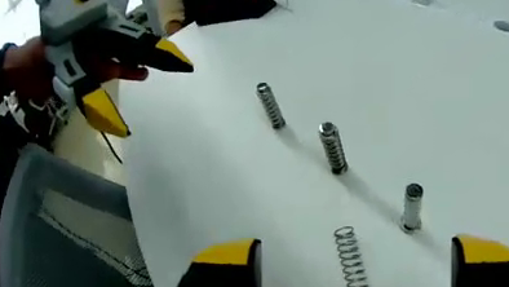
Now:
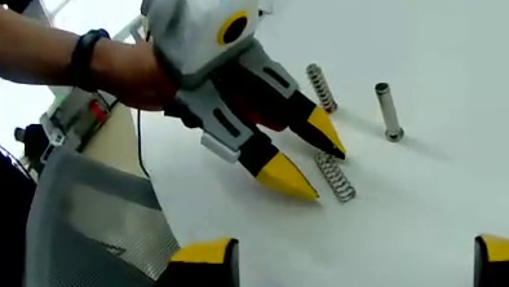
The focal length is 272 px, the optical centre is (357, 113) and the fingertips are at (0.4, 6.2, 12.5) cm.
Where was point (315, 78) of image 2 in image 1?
[330, 140]
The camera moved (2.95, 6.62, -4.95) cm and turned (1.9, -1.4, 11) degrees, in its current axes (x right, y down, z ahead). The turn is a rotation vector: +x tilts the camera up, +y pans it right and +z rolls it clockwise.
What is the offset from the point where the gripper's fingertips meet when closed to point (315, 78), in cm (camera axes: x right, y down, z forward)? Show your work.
Same point in image 1: (330, 140)
Lens distortion: small
With the camera's turn undone = (330, 140) rotated by (-1.9, 1.4, -11) degrees = (343, 153)
Disparity in y = 153 - 78 = 75 px
Pixels from centre = 153 - 113 = 40 px
Depth = (focal length × move down - pixels from centre × move ahead) / disparity = (272 × 6.62 - 40 × (-4.95)) / 75 = (1800.64 - (-198)) / 75 = 1998.64 / 75 = 26.6 cm
Right of the camera = (x - centre x) × depth / focal length = (315 - 357) × 26.6 / 272 = -4.1 cm
Down from the camera = (y - centre y) × depth / focal length = (78 - 113) × 26.6 / 272 = -3.4 cm
From the fingertips = (right, down, depth) - fingertips = (-4.1, -3.4, 26.6) - (0.4, 6.2, 12.5) = (-4.5, -9.6, 14.1) cm
Between the fingers? no
